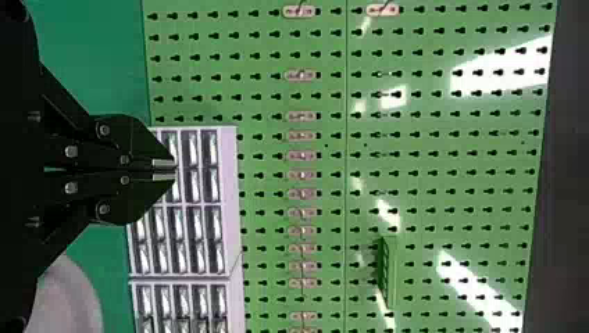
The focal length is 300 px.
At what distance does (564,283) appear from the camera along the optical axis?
0.883 m

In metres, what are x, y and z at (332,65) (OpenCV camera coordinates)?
(0.096, -0.253, 0.737)

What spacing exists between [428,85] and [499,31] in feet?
0.717

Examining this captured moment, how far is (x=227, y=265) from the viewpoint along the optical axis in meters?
0.662

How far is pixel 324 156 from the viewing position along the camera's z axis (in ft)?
2.524

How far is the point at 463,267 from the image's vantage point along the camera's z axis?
804mm

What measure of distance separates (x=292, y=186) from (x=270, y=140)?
13.2 cm

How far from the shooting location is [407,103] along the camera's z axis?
746 mm

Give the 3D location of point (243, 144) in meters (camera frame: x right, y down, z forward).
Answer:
(-0.128, -0.060, 0.769)

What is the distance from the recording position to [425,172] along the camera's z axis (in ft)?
2.526

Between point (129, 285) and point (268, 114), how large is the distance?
509mm

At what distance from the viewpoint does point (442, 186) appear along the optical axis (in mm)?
774

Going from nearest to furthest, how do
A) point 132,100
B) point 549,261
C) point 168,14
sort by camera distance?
point 132,100 → point 168,14 → point 549,261

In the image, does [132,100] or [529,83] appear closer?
[132,100]

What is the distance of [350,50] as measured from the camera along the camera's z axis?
28.75 inches

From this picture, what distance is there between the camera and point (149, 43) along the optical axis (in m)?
0.738

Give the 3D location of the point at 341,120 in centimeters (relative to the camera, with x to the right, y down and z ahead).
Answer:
(11.9, -12.2, 75.5)

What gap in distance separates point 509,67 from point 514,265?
520mm

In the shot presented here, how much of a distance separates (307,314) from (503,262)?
555 mm

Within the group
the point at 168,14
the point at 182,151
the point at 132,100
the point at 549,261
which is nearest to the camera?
the point at 182,151

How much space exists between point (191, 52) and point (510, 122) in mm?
818

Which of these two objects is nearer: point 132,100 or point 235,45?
point 132,100

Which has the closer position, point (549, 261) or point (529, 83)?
point (529, 83)
